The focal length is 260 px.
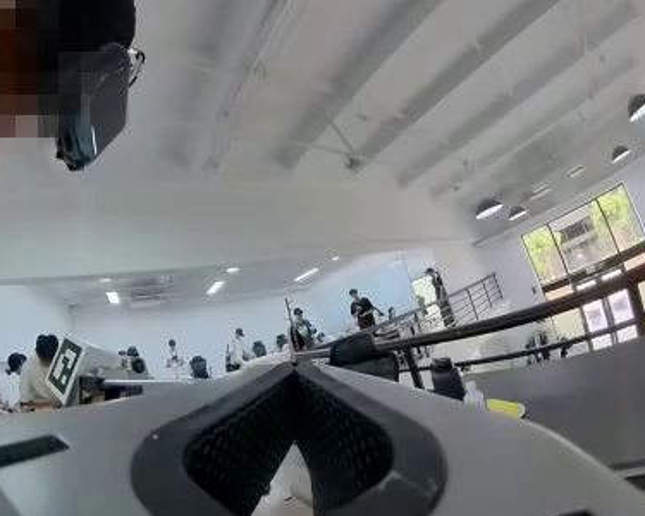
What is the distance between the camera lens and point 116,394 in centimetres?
18.0

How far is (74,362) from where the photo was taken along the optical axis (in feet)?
0.577

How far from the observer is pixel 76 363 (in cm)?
17.6

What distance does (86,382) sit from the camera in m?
0.174

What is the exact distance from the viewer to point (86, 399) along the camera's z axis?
0.167 m

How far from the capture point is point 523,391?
0.415m

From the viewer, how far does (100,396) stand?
17.4 centimetres
